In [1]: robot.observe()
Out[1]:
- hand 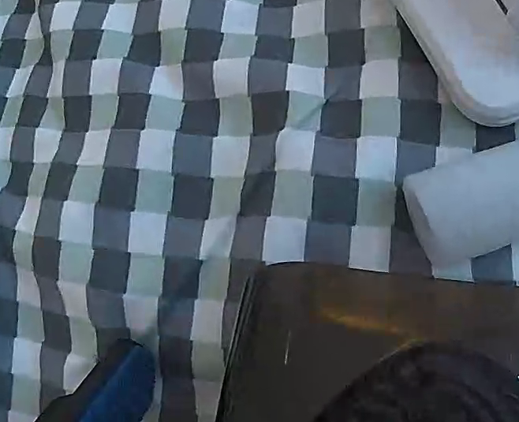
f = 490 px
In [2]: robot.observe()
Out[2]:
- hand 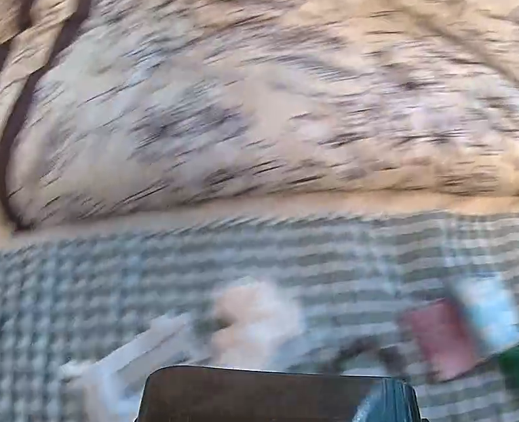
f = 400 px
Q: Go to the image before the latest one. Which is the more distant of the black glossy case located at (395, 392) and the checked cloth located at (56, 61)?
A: It would be the checked cloth.
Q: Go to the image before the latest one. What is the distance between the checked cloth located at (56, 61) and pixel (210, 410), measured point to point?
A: Around 10.2 centimetres.
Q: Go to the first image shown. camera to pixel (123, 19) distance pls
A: Roughly 12.5 centimetres.
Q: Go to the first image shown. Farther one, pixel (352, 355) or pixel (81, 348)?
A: Pixel (81, 348) is the more distant one.
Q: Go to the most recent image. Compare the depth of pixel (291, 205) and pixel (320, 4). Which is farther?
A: Pixel (320, 4) is more distant.
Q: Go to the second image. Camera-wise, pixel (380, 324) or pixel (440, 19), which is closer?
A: Closer: pixel (380, 324)
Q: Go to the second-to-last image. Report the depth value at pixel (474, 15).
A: Around 9.2 centimetres.
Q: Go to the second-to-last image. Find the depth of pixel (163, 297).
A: Somewhere near 10.9 centimetres.
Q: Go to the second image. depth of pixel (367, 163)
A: Looks like 38.6 centimetres.
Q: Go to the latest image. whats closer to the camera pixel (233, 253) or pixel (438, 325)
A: pixel (438, 325)
